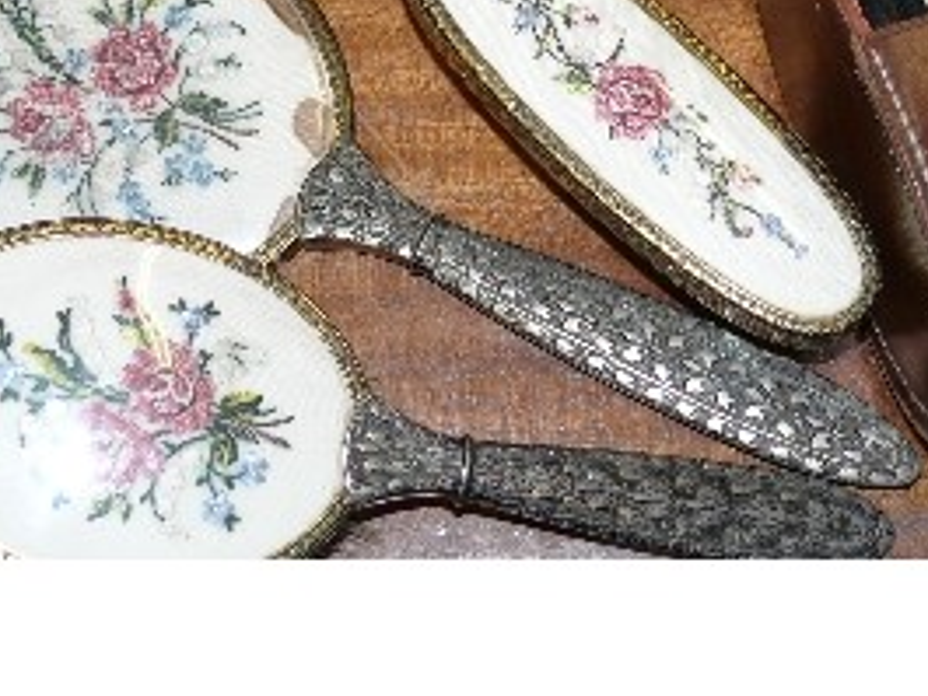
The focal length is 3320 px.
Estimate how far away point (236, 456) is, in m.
0.697
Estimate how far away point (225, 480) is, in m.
0.694
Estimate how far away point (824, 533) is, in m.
0.702
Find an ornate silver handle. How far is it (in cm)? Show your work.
Pixel: (618, 334)
Opposite edges: (309, 180), (912, 473)
Size in the image = sqrt((912 - 309)^2 + (473 - 180)^2) = 670 px
True size ≈ 14.5 cm
Depth = focal length * true size / size in the image = 3320 * 14.5 / 670 = 71.9 cm
